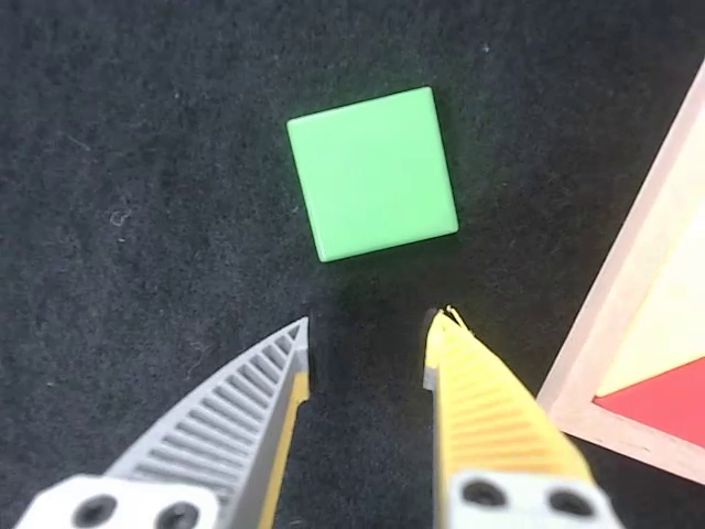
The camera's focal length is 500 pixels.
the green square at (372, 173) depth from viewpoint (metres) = 0.119
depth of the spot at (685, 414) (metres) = 0.135
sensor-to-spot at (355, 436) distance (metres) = 0.143
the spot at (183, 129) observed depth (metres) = 0.127
